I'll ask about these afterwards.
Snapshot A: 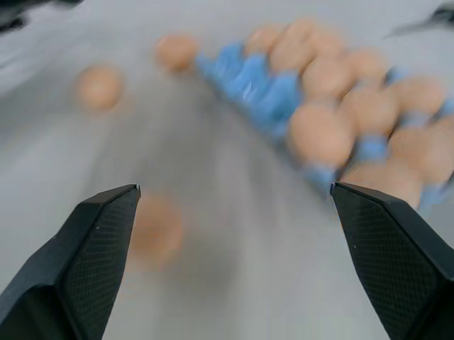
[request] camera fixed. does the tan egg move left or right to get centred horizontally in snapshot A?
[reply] left
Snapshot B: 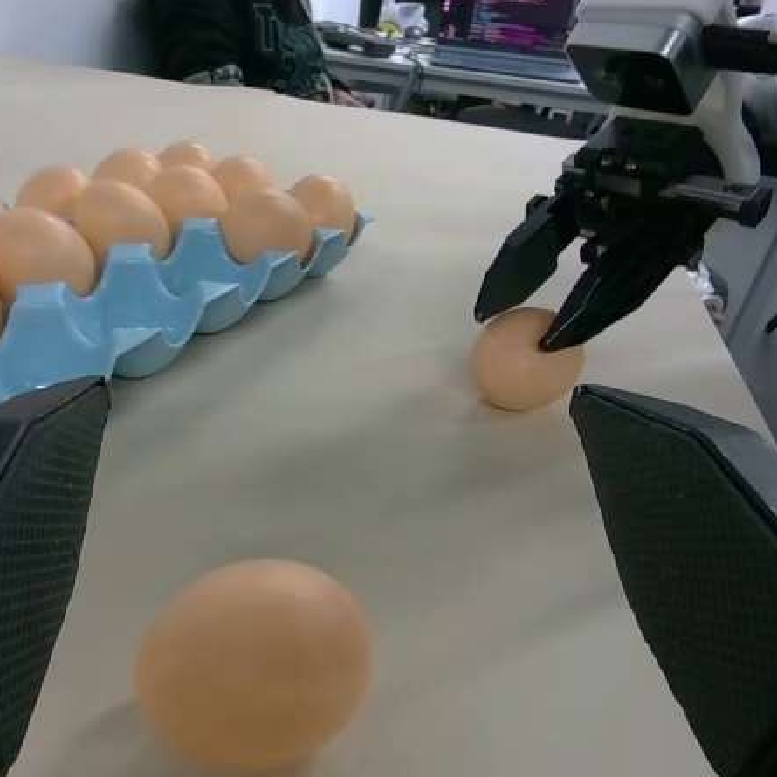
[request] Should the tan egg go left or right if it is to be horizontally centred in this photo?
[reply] right
